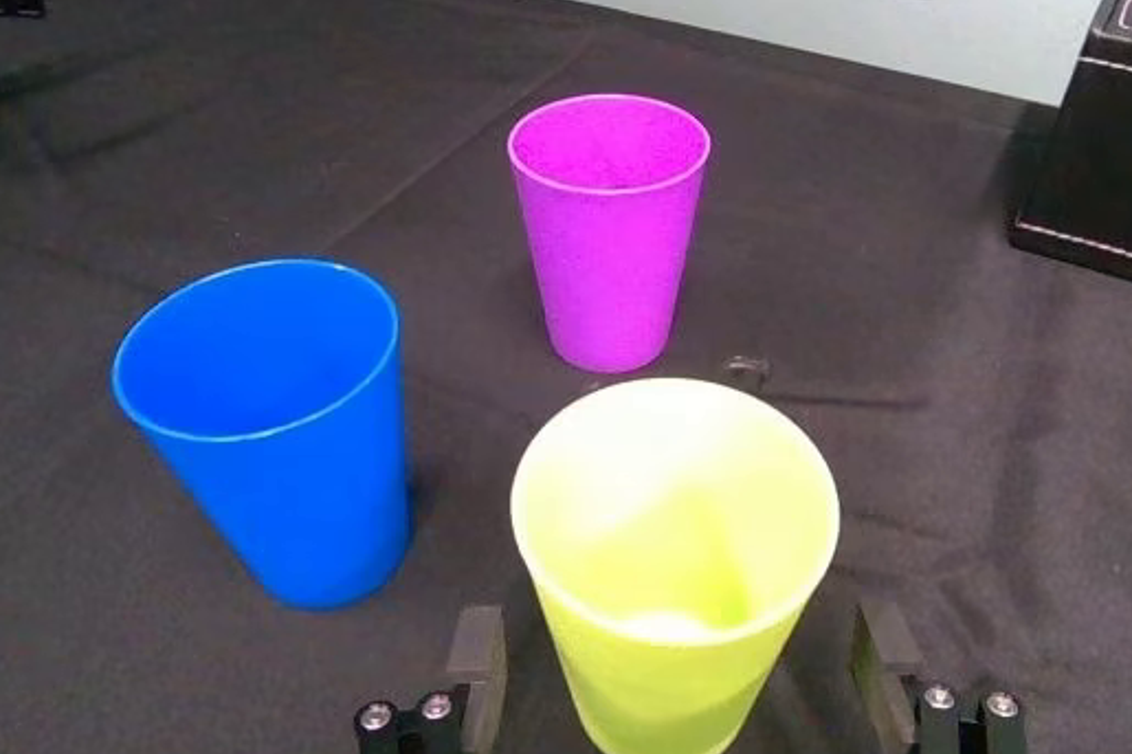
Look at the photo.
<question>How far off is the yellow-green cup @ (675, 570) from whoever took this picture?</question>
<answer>approx. 22.5 cm</answer>
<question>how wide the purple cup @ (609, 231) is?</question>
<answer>approx. 5.3 cm</answer>
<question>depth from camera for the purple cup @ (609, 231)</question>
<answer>approx. 25.9 cm</answer>
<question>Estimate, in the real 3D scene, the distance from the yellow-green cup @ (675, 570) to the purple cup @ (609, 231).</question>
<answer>approx. 10.1 cm</answer>
